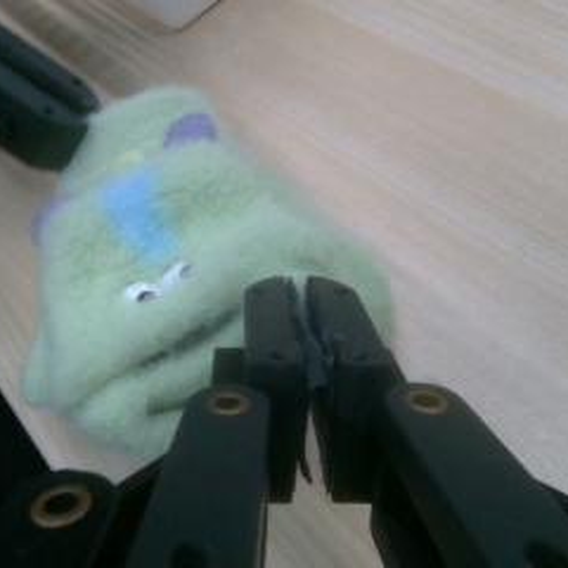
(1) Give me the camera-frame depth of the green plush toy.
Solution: About 13.1cm.
